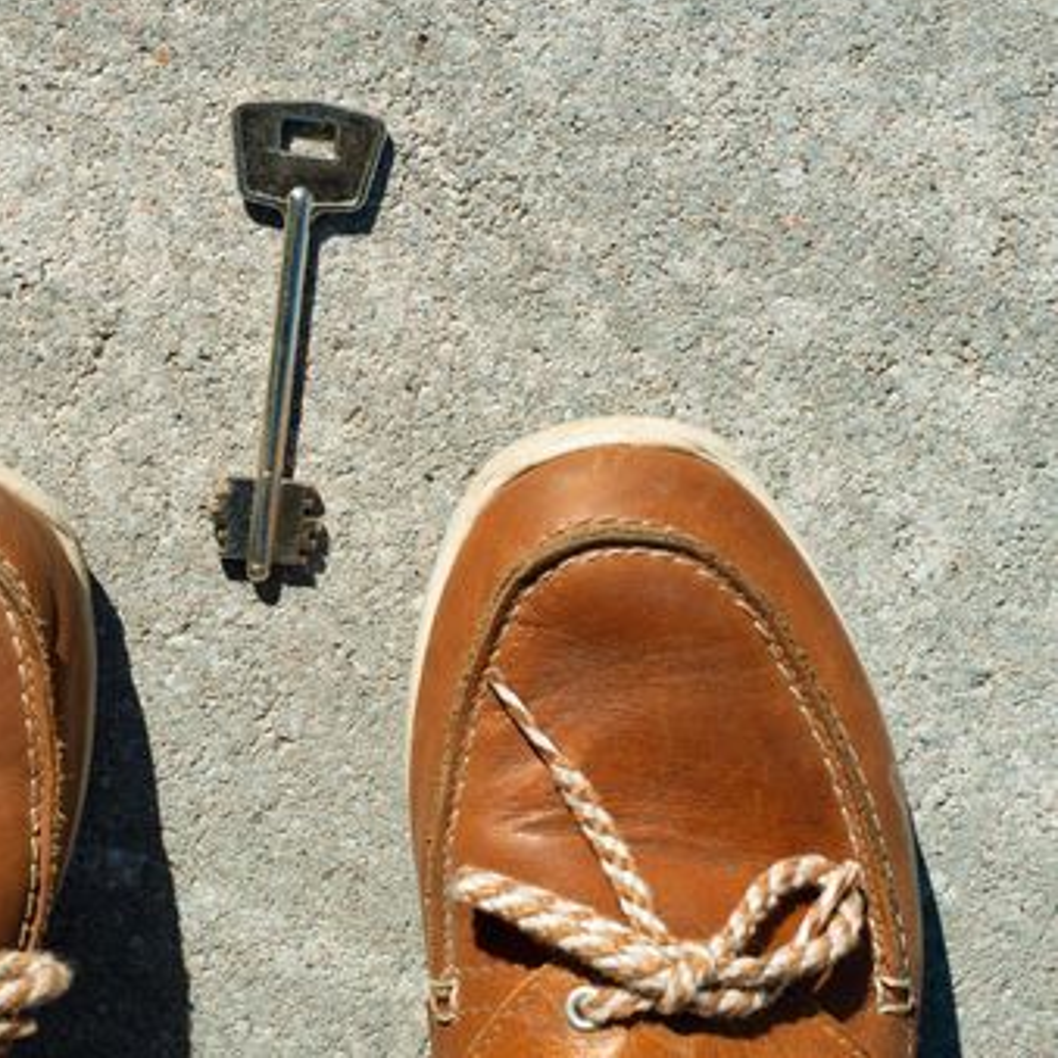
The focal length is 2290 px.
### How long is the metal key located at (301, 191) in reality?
0.093 m.

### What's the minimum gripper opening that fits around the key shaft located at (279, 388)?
0.005 m.

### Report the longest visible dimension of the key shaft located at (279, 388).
0.077 m.

